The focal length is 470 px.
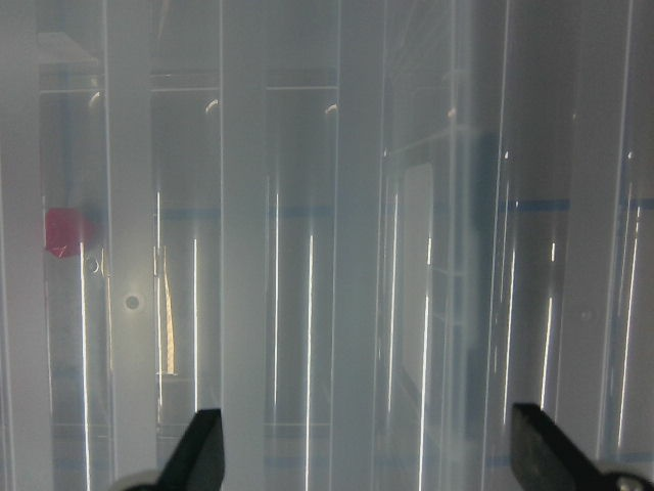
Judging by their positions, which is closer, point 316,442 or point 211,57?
point 211,57

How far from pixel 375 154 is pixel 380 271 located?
0.343 feet

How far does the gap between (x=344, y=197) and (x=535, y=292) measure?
0.195 meters

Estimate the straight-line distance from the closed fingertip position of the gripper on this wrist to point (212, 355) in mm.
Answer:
307

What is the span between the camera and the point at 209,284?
0.431 meters

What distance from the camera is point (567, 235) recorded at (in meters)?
0.425

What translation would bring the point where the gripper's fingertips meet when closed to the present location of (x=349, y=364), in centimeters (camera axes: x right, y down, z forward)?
(0.5, 5.3, 27.7)

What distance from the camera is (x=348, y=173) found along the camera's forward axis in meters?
0.420

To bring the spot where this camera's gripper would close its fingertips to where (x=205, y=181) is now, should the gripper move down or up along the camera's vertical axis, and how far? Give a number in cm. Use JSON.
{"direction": "up", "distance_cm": 11.4}

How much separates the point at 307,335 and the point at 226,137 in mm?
192

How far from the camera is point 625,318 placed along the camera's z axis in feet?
1.422

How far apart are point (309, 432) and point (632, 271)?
1.089 ft

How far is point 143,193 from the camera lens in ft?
1.385

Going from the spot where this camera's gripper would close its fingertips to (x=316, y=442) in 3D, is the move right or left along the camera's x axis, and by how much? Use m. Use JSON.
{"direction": "left", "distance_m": 0.027}

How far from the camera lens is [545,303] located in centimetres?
43.2

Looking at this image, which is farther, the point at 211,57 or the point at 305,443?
the point at 305,443

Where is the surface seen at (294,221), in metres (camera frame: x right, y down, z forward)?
(-0.034, -0.019, 0.424)

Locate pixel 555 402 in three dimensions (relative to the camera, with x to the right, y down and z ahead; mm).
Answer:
(208, 150, 440)

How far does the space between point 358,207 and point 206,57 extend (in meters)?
0.185

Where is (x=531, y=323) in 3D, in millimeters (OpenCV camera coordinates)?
(183, 75, 434)

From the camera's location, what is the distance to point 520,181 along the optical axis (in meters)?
0.422

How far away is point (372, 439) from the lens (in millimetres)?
443

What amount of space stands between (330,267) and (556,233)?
0.206 m

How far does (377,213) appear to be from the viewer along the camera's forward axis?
16.65 inches
